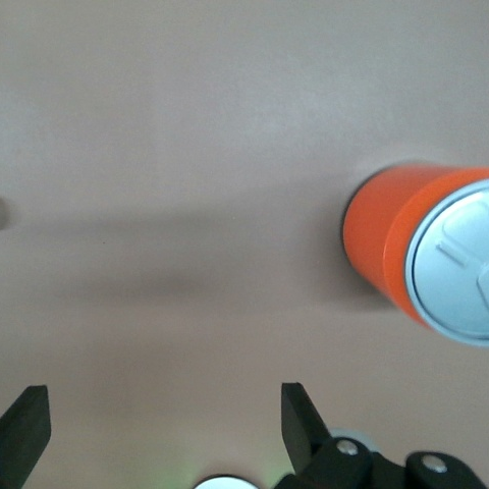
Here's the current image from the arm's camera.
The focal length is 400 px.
Measured against the claw, the orange can located at (434,256) lies right.
Moving straight along its axis, the tool tip reaches the level of the orange can located at (434,256) after 21.5 centimetres.
In the gripper's camera frame, the direction toward the orange can located at (434,256) is up.
